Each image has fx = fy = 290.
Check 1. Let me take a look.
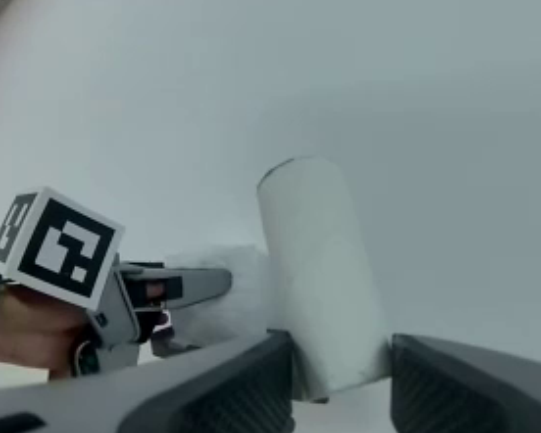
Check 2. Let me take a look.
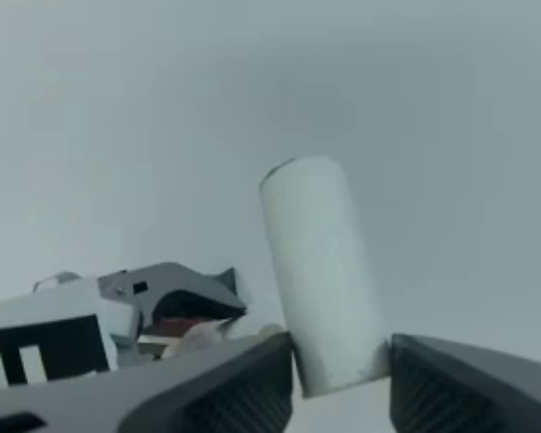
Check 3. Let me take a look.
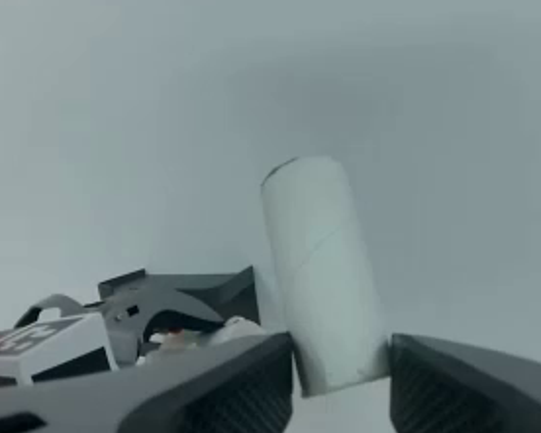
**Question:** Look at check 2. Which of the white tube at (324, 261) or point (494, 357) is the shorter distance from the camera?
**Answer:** That's point (494, 357).

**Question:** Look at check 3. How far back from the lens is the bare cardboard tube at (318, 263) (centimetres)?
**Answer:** Looks like 11.4cm.

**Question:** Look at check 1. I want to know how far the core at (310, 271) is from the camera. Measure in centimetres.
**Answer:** Roughly 11.4cm from the viewpoint.

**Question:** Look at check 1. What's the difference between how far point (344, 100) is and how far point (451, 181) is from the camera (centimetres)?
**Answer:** Estimated 5.5cm.

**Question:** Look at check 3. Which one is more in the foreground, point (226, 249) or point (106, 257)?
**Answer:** Point (226, 249), I think.

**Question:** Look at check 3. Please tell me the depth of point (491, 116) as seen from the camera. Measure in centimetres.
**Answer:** It's 26.4cm away.

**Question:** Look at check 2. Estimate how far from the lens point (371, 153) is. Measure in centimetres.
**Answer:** Approximately 31.8cm.

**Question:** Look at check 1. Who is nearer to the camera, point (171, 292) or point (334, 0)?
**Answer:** Point (171, 292) is nearer.

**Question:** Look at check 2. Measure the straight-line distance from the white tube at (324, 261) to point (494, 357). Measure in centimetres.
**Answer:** Best guess: 6.8cm.

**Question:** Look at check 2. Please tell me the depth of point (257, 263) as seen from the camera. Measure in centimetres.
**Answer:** Roughly 36.5cm from the viewpoint.

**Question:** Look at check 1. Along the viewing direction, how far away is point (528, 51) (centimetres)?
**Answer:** About 21.1cm from the camera.

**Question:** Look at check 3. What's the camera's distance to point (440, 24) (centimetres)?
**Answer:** Estimated at 27.3cm.

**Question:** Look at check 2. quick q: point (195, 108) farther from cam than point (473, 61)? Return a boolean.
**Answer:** true

